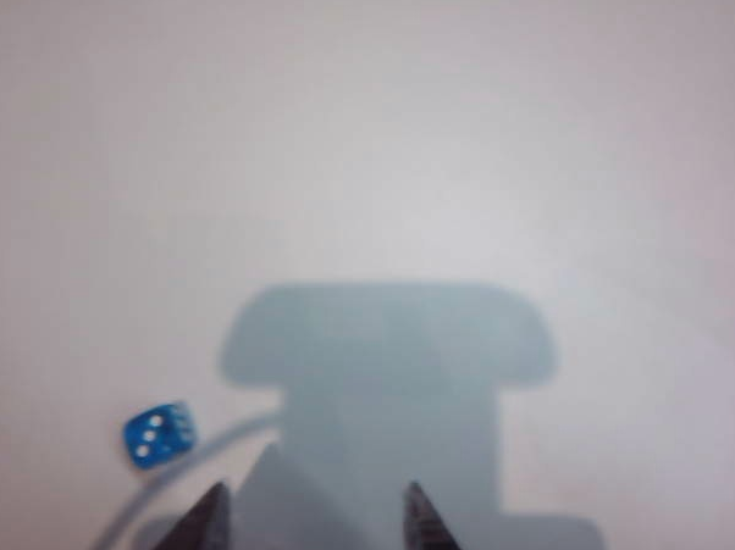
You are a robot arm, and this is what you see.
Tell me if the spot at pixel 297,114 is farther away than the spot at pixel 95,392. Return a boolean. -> true
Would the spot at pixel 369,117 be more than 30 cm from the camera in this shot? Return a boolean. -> false
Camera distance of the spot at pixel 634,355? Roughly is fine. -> 14 cm
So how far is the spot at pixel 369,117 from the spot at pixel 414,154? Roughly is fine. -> 2 cm
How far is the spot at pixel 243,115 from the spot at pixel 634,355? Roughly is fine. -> 13 cm
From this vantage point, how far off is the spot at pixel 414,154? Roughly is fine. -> 16 cm
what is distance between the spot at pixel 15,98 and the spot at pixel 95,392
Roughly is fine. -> 10 cm
